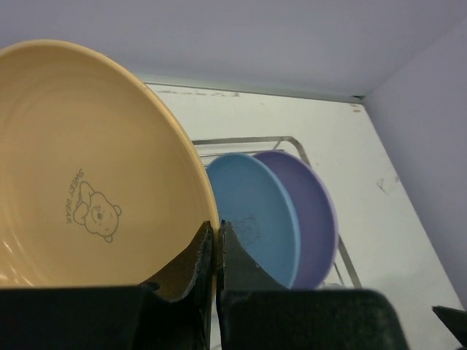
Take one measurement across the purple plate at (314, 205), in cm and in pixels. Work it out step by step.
Real size ~ 16.1 cm
Opposite edges: (285, 152), (323, 281)
Apparent size = sqrt((323 - 285)**2 + (281 - 152)**2) = 134 px
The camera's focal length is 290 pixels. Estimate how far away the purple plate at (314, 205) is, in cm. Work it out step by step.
Depth = focal length * real size / apparent size = 290 * 16.1 / 134 = 34.8 cm
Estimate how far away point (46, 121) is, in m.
0.184
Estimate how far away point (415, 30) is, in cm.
66.4
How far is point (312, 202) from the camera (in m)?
0.342
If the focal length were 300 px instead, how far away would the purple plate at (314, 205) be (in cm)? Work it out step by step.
Depth = focal length * real size / apparent size = 300 * 16.1 / 134 = 36.0 cm
